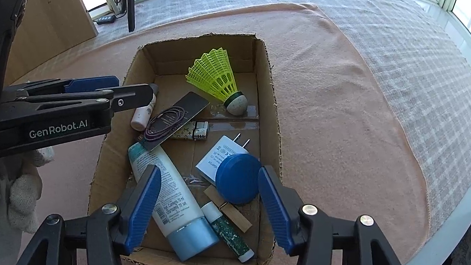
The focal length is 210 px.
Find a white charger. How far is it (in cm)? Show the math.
Location: (225, 147)
Edges: (202, 175), (236, 143)
Apparent size = √((236 − 202)² + (175 − 143)²) = 47 px
Actual size ≈ 4.7 cm
Distance = focal length × actual size / apparent size = 210 × 4.7 / 47 = 21.0 cm
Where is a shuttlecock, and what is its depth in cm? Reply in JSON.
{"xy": [210, 73], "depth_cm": 22.8}
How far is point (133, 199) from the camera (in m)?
0.081
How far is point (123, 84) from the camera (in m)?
0.224
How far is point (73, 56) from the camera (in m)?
0.406
